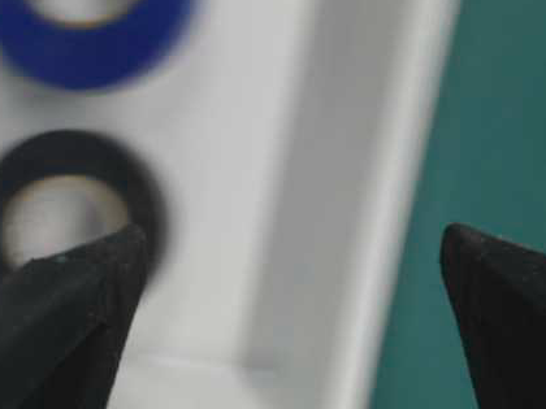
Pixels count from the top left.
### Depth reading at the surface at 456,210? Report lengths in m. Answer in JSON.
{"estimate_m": 0.289}

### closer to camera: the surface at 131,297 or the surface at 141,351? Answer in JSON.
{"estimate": "surface at 131,297"}

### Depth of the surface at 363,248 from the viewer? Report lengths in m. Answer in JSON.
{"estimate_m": 0.249}

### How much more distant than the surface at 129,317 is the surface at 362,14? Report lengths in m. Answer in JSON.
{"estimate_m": 0.122}

